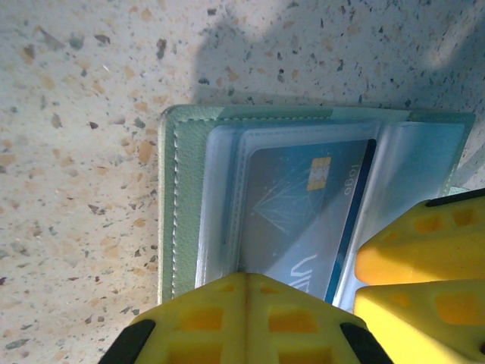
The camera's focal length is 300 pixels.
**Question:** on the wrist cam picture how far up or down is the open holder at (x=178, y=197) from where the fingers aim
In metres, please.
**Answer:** Up by 0.036 metres.

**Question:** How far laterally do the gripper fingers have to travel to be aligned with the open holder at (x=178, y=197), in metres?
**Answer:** Left by 0.017 metres.

